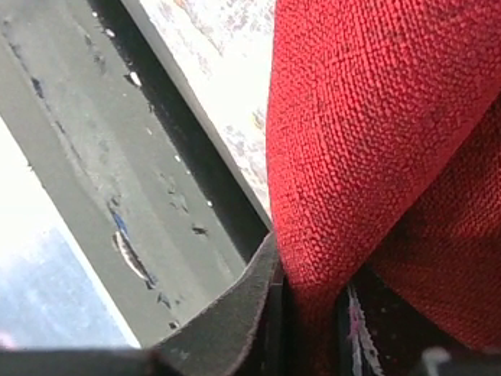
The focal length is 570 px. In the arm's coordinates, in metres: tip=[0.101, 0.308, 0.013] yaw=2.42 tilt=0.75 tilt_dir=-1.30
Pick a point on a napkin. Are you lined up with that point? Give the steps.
Napkin: at (468, 36)
Where the gripper would land if lowered straight down: (332, 234)
Offset right in the picture ≈ 0.042 m
Offset up in the picture ≈ 0.065 m
Picture right, in the arm's axes = (cos(yaw), sin(yaw)) = (cos(2.42), sin(2.42)) = (-0.751, 0.661)
Picture up, in the arm's axes = (-sin(yaw), cos(yaw)) = (-0.661, -0.751)
Move = offset right × picture right + offset up × picture up = 0.042 × (-0.751, 0.661) + 0.065 × (-0.661, -0.751) = (-0.075, -0.021) m
Target = tip + move = (0.101, 0.308) + (-0.075, -0.021) = (0.026, 0.287) m
Distance to move = √((-0.075)² + (-0.021)²) = 0.078 m
Lined up (within 0.02 m)? 0.078 ≥ 0.02, so no
